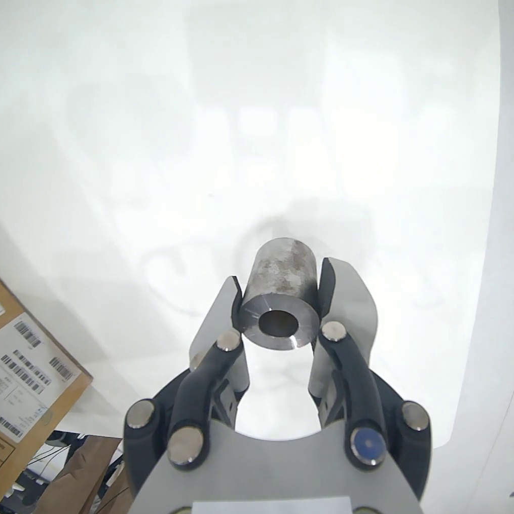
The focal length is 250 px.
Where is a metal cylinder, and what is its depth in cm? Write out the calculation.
Position in the image: (278, 313)
Edges: (244, 296), (316, 291)
Size in the image = √((316 - 244)² + (296 - 291)²) = 72 px
Physical size ≈ 3.0 cm
Distance = focal length · physical size / size in the image = 250 · 3.0 / 72 = 10.4 cm
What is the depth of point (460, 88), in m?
0.111
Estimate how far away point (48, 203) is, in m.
0.179
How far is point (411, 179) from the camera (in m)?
0.136
